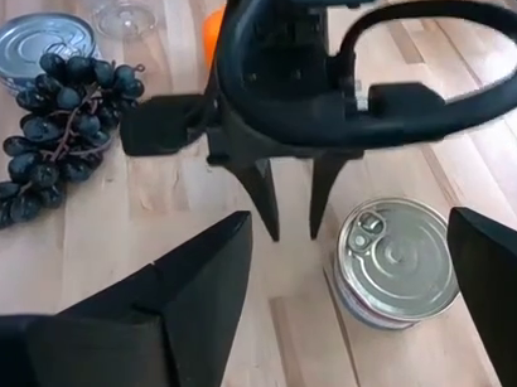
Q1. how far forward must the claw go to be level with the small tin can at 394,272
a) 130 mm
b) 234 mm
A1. a

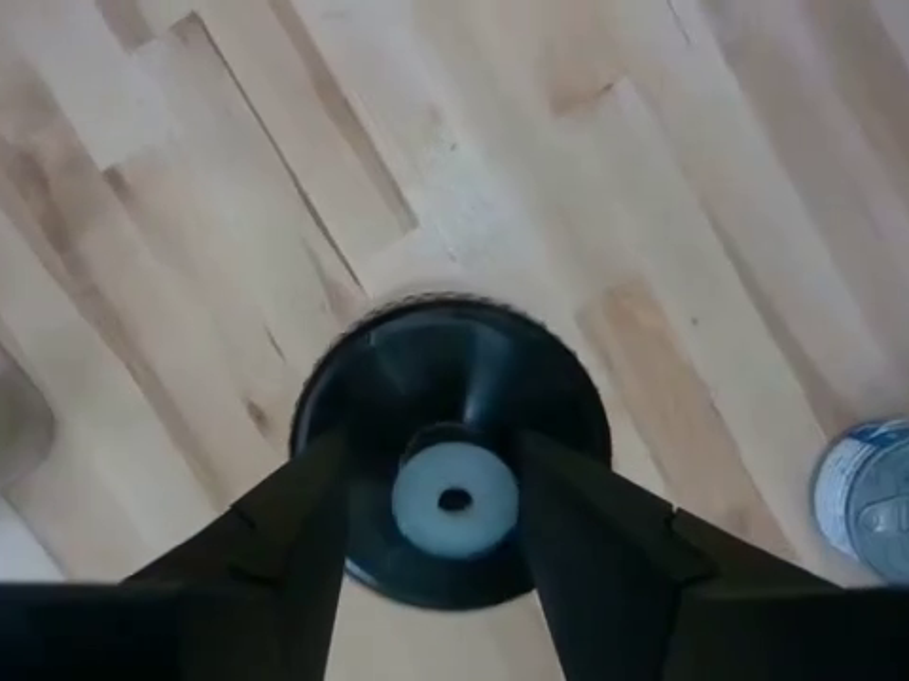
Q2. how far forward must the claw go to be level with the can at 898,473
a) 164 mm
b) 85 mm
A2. a

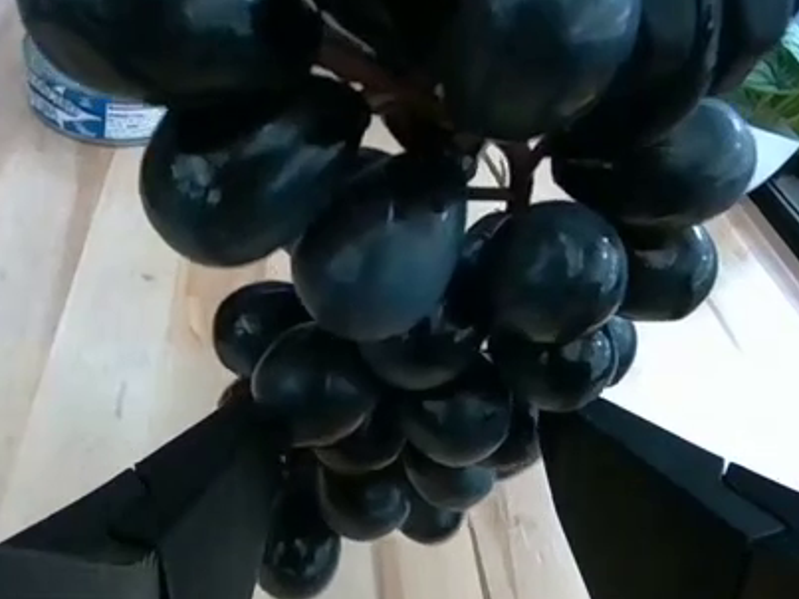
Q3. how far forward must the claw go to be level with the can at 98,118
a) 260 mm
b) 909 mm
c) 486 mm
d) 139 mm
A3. a

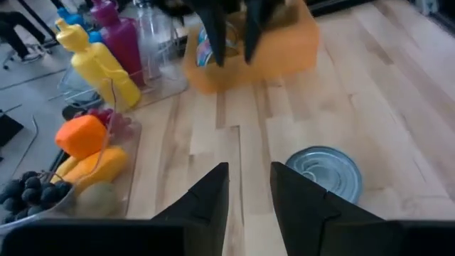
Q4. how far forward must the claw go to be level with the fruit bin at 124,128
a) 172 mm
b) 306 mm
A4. b

